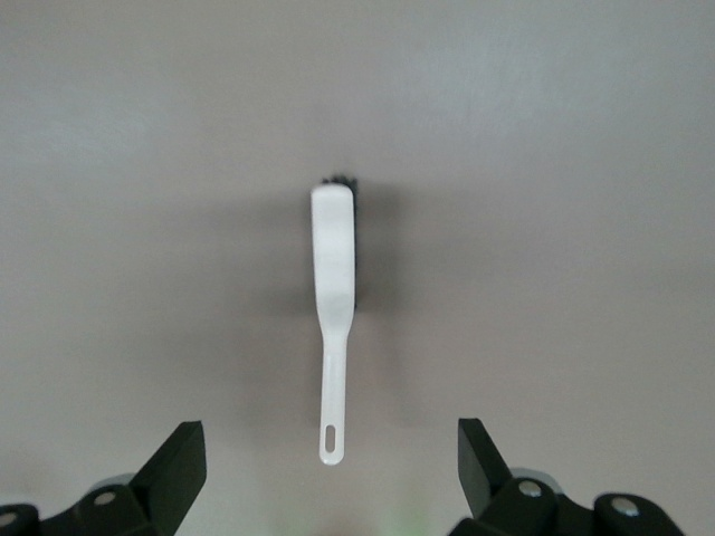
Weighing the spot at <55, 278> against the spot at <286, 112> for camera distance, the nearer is the spot at <286, 112>.
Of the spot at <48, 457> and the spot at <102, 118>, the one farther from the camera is the spot at <48, 457>.
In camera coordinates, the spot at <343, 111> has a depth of 41.7 centimetres.
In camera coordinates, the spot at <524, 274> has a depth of 44.0 centimetres.
